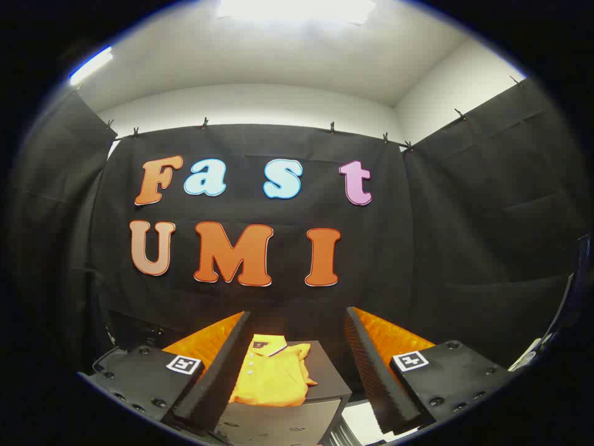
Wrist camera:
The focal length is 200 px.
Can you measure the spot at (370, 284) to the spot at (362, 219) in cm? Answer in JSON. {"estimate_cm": 45.2}
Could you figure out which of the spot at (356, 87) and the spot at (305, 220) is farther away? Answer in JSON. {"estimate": "spot at (356, 87)"}
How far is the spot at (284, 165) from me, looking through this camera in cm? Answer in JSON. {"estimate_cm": 116.7}
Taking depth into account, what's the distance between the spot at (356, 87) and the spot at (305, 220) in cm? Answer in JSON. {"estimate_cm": 185.7}
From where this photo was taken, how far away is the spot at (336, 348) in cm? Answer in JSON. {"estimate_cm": 96.6}
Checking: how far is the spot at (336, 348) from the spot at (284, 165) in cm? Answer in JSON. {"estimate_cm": 132.9}
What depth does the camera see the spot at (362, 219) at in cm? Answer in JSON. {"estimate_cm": 116.9}
